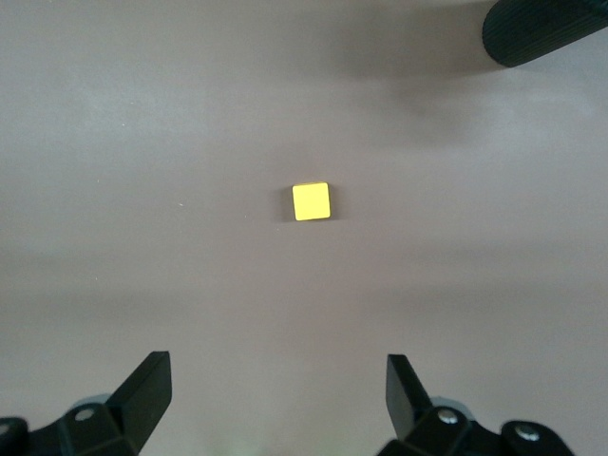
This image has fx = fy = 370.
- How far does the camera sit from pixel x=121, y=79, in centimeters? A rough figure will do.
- Its depth is about 54 centimeters.
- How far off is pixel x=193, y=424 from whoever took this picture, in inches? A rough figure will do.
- 25 inches or so.
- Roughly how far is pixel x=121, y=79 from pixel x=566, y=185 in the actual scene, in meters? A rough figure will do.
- The distance is about 0.70 meters.
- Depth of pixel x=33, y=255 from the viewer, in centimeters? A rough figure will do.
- It's roughly 59 centimeters from the lens.
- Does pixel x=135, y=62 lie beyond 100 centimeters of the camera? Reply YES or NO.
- NO
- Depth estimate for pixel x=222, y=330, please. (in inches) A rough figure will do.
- Around 24 inches.
